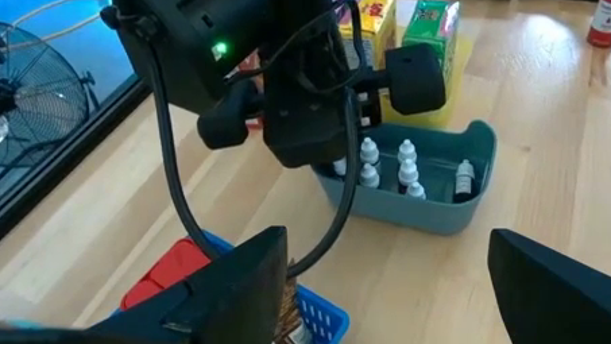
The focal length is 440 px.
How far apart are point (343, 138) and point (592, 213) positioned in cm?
25.9

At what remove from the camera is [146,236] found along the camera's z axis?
0.445 m

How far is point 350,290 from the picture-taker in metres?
0.367

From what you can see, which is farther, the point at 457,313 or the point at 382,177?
the point at 382,177

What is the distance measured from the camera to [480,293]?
13.46 inches

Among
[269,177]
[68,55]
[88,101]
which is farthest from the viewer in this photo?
[68,55]

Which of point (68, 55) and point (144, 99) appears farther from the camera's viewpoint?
point (68, 55)

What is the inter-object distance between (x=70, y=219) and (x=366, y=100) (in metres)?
0.345

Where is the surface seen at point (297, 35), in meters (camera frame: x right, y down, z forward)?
(-0.004, -0.084, 0.270)

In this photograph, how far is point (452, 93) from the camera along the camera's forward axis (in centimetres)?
45.8

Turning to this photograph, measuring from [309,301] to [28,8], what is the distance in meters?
3.299

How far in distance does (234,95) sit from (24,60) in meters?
1.601

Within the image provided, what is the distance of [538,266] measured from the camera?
7.9 centimetres

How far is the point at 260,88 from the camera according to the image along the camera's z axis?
0.365 m

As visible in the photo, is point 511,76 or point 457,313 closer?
point 457,313

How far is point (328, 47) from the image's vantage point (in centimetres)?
28.5

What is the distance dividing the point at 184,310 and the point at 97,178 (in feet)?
1.625

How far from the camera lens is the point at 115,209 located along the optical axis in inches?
18.74

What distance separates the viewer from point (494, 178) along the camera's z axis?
411 millimetres

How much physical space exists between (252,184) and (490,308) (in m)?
0.258

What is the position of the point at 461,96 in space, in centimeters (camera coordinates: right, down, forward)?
(18.3, -8.8, 49.5)

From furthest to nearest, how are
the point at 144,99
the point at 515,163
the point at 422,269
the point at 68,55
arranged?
the point at 68,55
the point at 144,99
the point at 515,163
the point at 422,269

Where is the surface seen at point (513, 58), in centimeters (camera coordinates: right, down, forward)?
(26.0, -14.2, 52.2)
